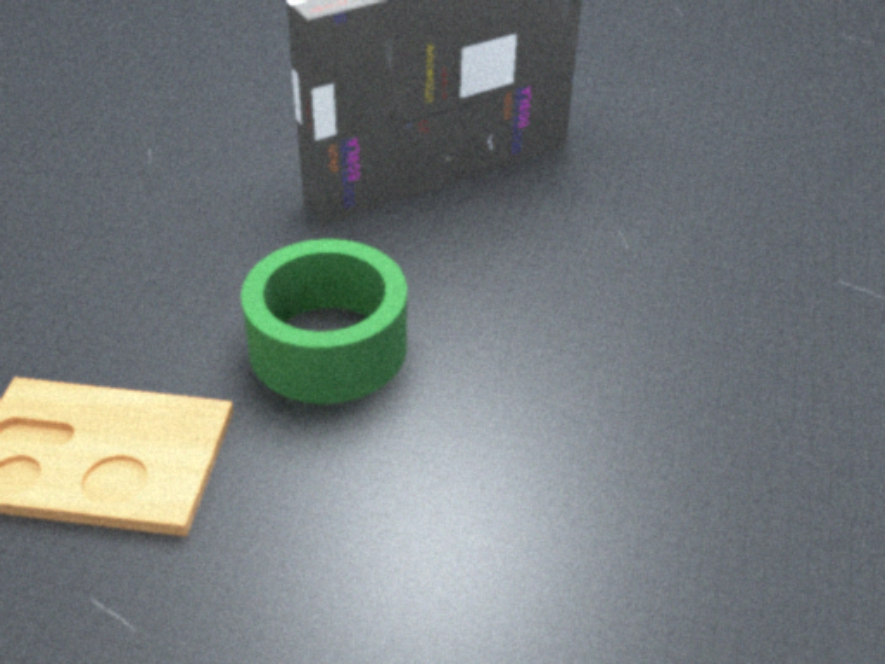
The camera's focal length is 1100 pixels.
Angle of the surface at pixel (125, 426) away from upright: 90°
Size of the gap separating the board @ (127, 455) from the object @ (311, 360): 1 in
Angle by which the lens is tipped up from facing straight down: 47°
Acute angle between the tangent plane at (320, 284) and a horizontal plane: 90°
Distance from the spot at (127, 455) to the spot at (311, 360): 5 in
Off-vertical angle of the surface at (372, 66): 0°
